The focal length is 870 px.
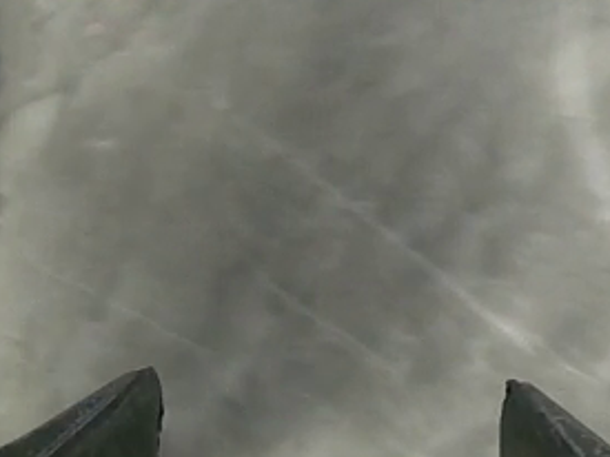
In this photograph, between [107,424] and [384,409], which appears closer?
[107,424]

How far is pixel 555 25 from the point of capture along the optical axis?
0.19 m

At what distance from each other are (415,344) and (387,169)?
0.126ft

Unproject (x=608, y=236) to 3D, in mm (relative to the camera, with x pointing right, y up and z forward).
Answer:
(69, -2, 194)

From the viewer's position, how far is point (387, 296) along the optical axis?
7.22 inches

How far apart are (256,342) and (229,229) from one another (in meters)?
0.02

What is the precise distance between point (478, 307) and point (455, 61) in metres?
0.05

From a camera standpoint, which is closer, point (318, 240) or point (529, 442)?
point (529, 442)

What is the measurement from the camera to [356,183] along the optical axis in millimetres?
179

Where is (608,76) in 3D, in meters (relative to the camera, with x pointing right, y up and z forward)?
(0.067, 0.033, 0.190)

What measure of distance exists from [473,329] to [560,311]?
2.2cm

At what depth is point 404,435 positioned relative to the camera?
0.617 ft

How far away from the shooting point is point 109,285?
170mm

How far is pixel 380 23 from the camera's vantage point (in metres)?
0.18

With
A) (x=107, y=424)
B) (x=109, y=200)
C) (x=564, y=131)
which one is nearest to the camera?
(x=107, y=424)

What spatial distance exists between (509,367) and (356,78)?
0.07 m

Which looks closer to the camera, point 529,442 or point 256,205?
point 529,442

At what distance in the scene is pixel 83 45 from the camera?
0.539 feet

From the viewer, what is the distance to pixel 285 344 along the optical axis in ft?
0.59

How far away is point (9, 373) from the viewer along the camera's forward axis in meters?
0.17

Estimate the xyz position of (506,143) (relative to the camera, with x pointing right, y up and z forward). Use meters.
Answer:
(0.043, 0.018, 0.186)

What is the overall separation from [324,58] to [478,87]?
33mm

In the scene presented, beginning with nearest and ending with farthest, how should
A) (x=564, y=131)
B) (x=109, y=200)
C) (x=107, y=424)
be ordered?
(x=107, y=424)
(x=109, y=200)
(x=564, y=131)
